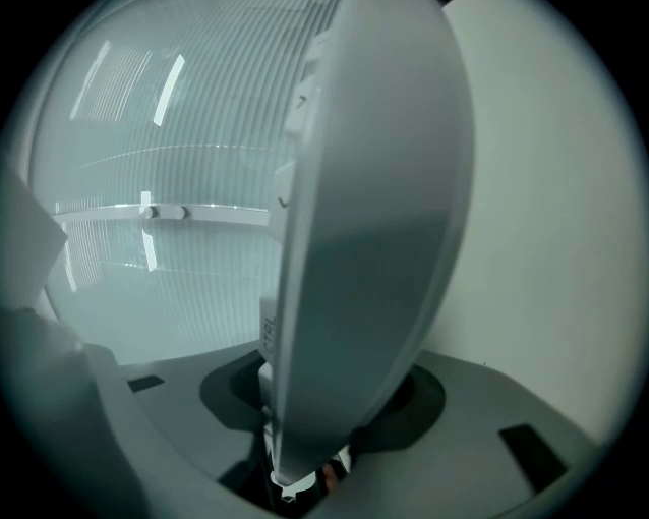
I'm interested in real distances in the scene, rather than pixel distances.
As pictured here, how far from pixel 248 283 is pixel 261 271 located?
5.2cm

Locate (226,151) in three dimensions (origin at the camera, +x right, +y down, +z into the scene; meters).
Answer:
(-0.225, -0.248, 0.273)

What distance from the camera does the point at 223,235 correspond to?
0.335m

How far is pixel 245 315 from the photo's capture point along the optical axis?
421mm

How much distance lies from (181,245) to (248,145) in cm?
29.8

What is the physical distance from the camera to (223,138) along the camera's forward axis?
0.854 feet

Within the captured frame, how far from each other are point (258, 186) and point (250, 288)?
0.875ft

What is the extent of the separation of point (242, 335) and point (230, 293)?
0.530 feet

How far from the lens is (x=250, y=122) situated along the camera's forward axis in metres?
0.264

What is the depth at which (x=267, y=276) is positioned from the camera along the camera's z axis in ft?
1.317

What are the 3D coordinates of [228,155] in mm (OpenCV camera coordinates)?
(-220, -239, 278)

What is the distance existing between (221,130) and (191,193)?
6.41 inches

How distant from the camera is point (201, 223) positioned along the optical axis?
0.310 metres

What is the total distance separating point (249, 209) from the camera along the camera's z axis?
1.067ft

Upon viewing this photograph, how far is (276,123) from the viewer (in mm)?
284

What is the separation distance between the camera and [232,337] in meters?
0.431

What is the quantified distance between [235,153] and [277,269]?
12.02 inches

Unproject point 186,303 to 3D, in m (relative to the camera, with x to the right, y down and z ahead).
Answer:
(-0.405, 0.131, 0.354)
